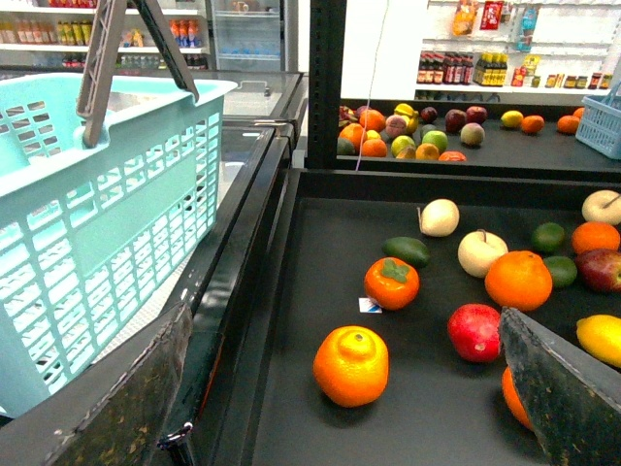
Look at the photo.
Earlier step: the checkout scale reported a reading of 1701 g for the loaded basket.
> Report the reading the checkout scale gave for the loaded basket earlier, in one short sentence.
The scale read 1701 g.
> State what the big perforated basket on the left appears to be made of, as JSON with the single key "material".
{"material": "plastic"}
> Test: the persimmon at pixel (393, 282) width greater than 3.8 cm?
yes
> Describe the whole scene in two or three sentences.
The view shows a shop-like setting with assorted fruit and vegetables scattered on a dark surface and more produce on another surface behind it. A pale turquoise basket with a perforated side fills much of the left. Shelves of bottles and packaged goods line the background.
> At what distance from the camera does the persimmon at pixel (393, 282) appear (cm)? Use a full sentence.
The persimmon at pixel (393, 282) is at a depth of 59.7 cm.
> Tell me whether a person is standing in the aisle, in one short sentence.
No, nobody is visible in the scene.
